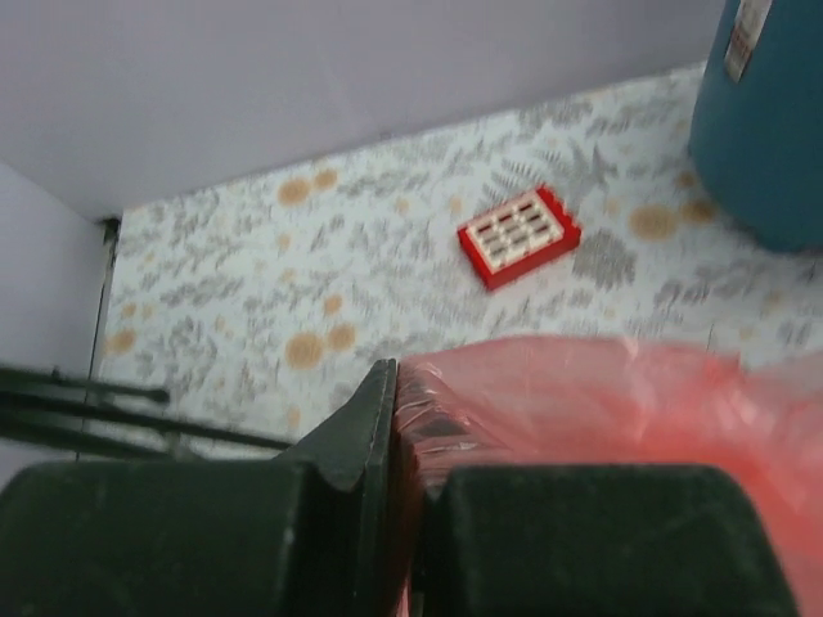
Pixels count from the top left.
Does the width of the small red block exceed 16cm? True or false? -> False.
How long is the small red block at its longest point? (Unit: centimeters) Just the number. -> 9.9
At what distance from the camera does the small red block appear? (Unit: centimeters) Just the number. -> 46.5
